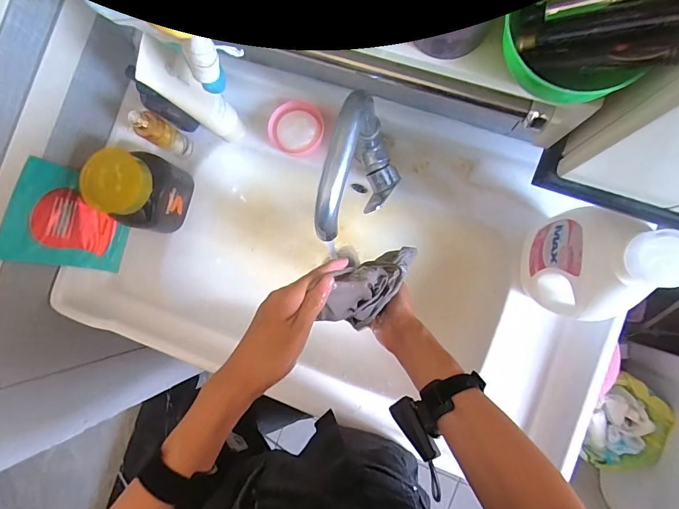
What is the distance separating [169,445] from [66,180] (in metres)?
0.465

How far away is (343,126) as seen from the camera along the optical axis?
0.374 meters

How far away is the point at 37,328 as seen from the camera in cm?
62.9

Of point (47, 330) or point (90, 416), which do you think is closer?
point (47, 330)

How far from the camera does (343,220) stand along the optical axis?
2.386 feet

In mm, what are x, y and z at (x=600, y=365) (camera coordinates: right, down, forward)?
(347, 148, 520)

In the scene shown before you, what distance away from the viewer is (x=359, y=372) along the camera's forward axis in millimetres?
653

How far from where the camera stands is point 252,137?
64.3cm

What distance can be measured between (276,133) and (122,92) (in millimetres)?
261

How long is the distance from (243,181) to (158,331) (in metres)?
0.296

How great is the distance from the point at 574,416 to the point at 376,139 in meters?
0.461

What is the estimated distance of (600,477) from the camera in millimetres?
1179

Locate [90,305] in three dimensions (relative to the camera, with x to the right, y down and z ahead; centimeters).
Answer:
(-41.3, 8.4, 64.9)

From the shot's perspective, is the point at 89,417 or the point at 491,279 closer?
the point at 491,279

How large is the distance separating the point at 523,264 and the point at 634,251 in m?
0.249

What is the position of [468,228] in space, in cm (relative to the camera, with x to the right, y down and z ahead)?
(20.4, -4.2, 61.8)

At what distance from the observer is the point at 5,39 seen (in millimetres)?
454

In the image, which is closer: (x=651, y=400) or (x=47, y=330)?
(x=47, y=330)

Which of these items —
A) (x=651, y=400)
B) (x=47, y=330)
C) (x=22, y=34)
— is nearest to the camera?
(x=22, y=34)

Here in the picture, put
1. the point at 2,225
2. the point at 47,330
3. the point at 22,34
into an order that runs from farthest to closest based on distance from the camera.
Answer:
the point at 47,330 > the point at 2,225 > the point at 22,34

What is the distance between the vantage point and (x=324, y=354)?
0.684 m

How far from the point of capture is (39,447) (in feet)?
2.407

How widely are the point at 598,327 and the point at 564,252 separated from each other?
0.468 ft
